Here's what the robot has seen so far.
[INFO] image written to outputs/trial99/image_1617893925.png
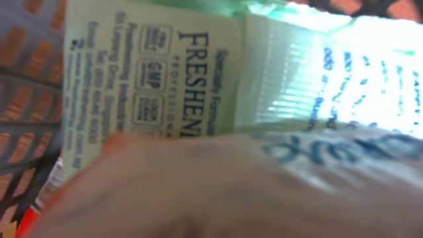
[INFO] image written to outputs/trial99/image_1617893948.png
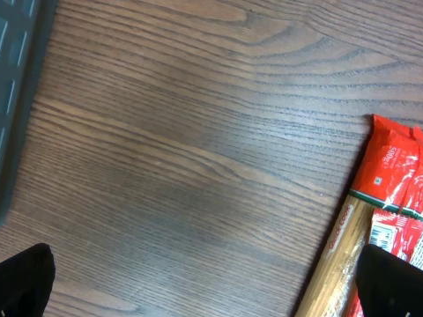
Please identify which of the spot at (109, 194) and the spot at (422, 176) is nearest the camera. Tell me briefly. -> The spot at (422, 176) is closer to the camera.
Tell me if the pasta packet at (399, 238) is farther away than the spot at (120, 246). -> No
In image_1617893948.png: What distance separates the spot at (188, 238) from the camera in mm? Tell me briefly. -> 262 mm from the camera.
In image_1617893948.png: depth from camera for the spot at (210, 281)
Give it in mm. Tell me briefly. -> Close to 265 mm.
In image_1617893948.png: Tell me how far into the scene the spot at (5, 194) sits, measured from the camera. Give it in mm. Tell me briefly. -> Looks like 255 mm.
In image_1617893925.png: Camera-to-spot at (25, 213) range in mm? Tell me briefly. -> Approximately 196 mm.
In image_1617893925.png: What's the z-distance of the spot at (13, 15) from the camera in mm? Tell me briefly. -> Approximately 125 mm.
